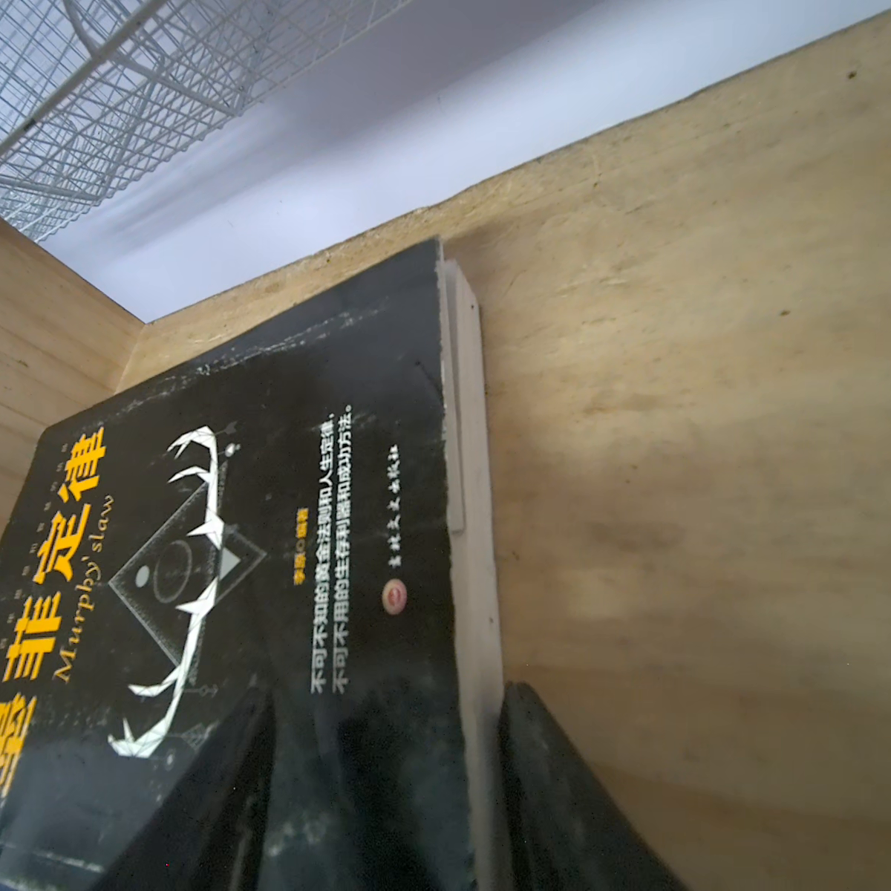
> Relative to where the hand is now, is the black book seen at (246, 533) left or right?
Left
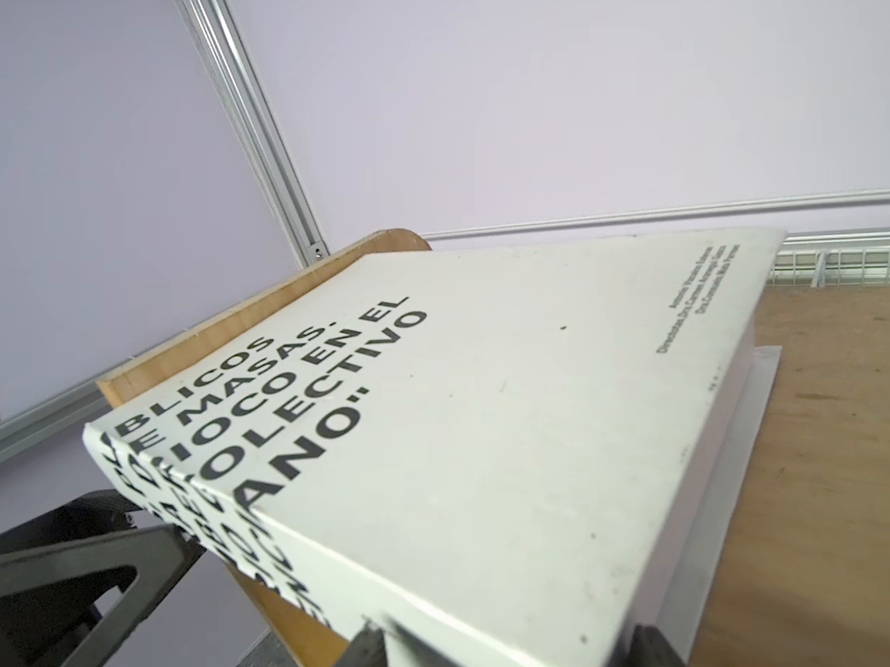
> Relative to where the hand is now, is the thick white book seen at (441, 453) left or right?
Left
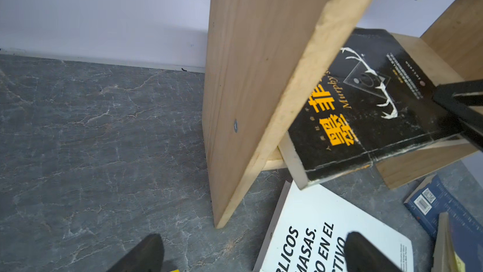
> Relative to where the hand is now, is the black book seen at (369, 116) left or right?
Right
